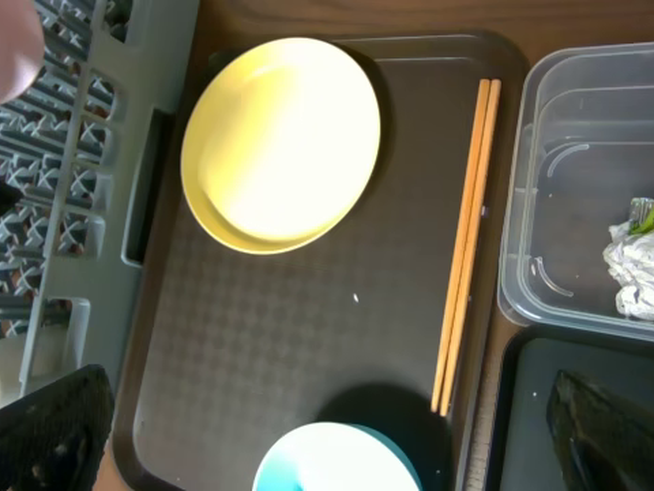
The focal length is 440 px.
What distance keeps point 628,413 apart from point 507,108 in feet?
0.941

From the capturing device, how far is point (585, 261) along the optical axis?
0.930 feet

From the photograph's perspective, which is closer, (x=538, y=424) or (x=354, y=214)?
(x=538, y=424)

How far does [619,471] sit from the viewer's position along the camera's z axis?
0.213 ft

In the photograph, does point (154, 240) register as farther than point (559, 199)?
Yes

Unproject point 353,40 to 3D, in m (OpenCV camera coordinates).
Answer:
(0.022, -0.173, 0.371)

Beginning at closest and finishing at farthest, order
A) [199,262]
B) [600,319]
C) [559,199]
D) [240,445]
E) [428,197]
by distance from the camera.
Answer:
[600,319]
[559,199]
[428,197]
[240,445]
[199,262]

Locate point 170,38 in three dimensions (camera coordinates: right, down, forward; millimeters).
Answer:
(-150, -199, 421)

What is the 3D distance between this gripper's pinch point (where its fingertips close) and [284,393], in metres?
0.270

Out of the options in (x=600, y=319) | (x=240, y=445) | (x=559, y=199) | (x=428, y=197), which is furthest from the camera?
(x=240, y=445)

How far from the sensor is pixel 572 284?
28.4 cm

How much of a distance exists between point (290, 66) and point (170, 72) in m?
0.127

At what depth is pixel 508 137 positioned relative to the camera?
0.311 m

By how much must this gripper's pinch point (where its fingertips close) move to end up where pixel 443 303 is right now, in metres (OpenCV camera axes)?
(0.083, 0.007, 0.219)

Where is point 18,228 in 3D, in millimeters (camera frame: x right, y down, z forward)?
(-339, -19, 480)

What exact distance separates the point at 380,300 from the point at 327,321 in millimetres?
45

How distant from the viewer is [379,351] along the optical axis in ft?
1.071

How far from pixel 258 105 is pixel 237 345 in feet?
0.693

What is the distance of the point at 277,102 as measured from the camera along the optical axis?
38.9cm

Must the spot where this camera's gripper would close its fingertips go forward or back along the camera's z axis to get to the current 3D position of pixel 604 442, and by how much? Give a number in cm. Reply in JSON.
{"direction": "back", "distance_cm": 2.6}

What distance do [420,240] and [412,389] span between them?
0.349ft

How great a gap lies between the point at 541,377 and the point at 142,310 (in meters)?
0.332

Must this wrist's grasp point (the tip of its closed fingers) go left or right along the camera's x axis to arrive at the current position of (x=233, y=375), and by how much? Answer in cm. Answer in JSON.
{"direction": "left", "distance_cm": 7.7}

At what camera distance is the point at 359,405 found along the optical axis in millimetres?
326

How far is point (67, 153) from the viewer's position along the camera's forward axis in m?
0.343

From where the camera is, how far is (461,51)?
33.4 cm

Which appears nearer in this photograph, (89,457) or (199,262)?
(89,457)
